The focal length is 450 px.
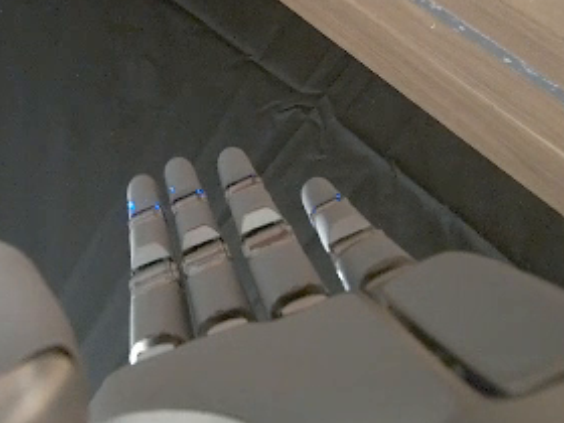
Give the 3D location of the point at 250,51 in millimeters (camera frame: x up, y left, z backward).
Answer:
(217, 52, -672)

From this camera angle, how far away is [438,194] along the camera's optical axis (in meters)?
0.628

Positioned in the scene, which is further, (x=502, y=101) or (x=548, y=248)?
(x=548, y=248)

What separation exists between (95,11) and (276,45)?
333 mm

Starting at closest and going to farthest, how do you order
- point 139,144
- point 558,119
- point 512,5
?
1. point 512,5
2. point 558,119
3. point 139,144

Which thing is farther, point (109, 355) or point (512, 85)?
point (109, 355)

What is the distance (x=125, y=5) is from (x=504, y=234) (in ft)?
2.053

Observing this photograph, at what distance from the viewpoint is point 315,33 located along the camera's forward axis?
65.4cm

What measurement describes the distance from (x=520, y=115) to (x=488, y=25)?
120mm

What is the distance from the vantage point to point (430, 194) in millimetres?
629

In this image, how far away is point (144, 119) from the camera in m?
0.707

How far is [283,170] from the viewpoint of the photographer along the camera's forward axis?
2.172ft

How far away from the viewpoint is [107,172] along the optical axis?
0.721 metres

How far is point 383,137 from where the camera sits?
0.637 metres

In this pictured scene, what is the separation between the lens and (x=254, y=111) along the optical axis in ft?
2.200

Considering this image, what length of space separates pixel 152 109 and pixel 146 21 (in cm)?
13.7

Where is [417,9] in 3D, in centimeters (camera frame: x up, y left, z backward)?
(14.6, -9.9, -39.2)

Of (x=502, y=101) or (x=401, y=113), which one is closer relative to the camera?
(x=502, y=101)

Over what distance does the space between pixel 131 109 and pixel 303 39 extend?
0.286 m

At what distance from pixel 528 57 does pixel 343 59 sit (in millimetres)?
325

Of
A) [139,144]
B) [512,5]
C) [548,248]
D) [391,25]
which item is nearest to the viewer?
[512,5]

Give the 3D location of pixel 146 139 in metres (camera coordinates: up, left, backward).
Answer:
(0.109, 0.225, -0.706)

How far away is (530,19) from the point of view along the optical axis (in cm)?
30.7
